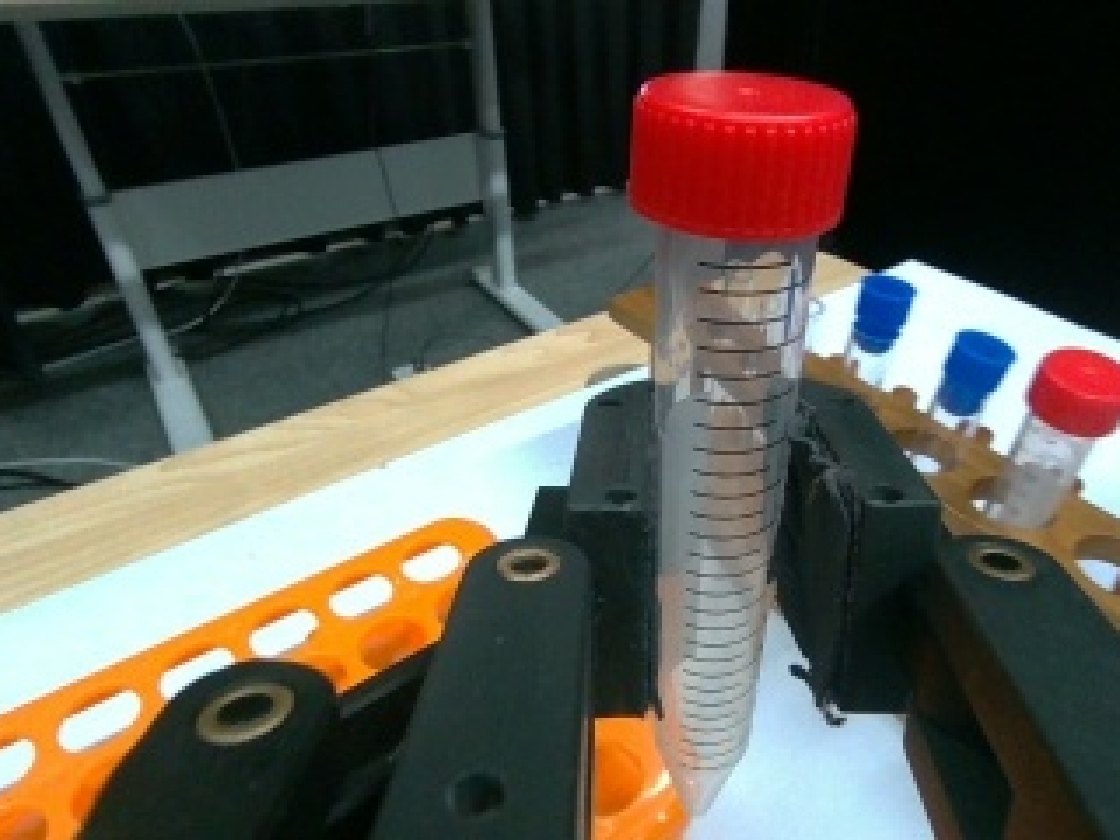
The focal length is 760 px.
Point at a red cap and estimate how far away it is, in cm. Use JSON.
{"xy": [743, 134], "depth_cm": 5.5}
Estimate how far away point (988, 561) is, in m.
0.073
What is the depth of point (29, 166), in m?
1.633
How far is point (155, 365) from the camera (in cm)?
145.9
